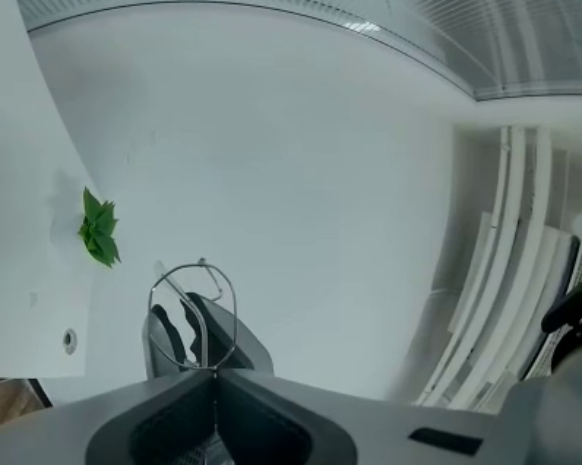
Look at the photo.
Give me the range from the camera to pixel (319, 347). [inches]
33.5

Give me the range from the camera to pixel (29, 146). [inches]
8.8

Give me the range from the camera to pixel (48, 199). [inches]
11.3

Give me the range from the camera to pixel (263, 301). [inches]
30.0

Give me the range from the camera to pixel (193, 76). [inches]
22.0

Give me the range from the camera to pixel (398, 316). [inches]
40.6

